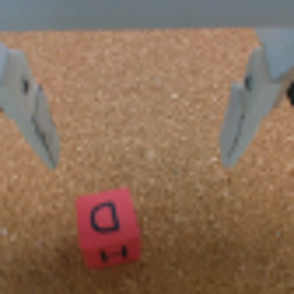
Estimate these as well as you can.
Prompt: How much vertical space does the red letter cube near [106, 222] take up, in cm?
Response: About 3.6 cm.

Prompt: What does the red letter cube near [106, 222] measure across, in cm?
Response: About 3.4 cm.

